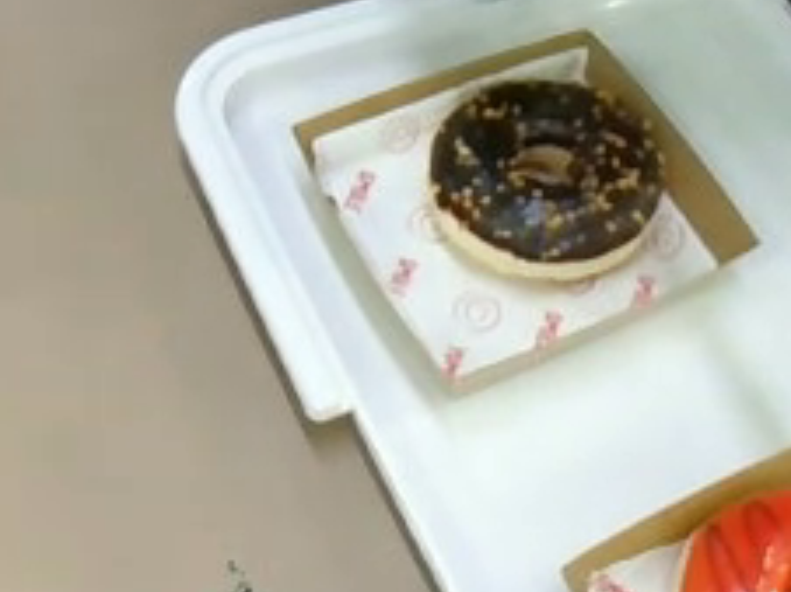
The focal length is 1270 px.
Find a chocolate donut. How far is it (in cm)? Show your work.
Pixel: (547, 173)
Opposite edges: (432, 180), (663, 180)
Apparent size = 663 - 432 = 231 px
Actual size: about 9.1 cm
Depth = focal length * actual size / apparent size = 1270 * 9.1 / 231 = 50.0 cm
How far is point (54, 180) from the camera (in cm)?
49.0
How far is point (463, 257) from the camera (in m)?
0.49
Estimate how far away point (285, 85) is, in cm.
51.2
